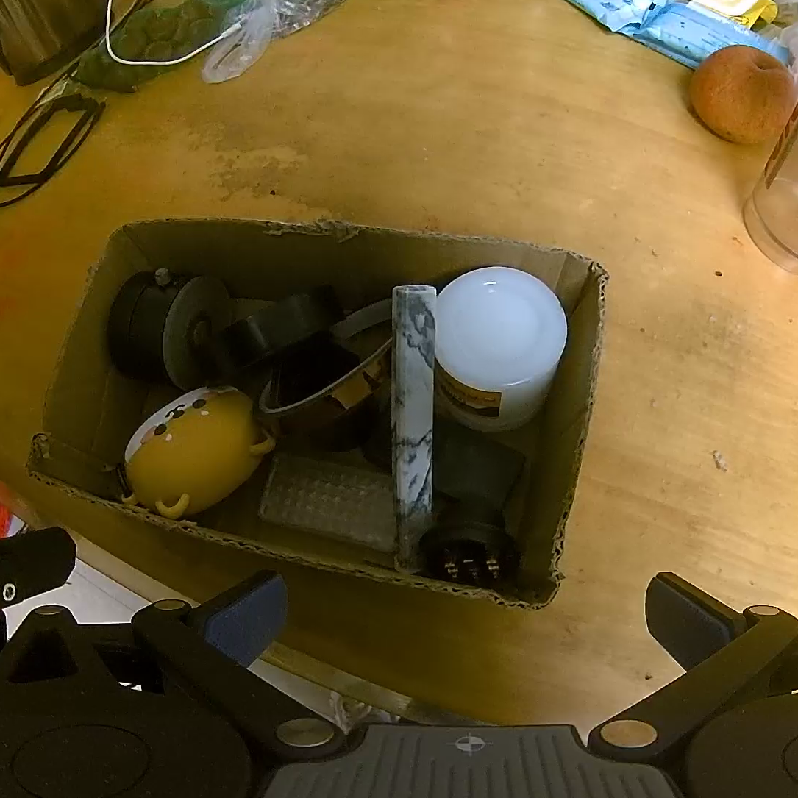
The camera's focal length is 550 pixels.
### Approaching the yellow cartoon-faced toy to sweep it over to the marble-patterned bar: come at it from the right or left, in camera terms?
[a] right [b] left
b

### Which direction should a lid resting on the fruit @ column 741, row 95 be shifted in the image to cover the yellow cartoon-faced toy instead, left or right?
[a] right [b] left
b

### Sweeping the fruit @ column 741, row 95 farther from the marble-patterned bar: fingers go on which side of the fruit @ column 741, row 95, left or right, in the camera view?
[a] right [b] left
b

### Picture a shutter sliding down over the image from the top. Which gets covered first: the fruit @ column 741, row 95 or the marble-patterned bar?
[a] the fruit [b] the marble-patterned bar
a

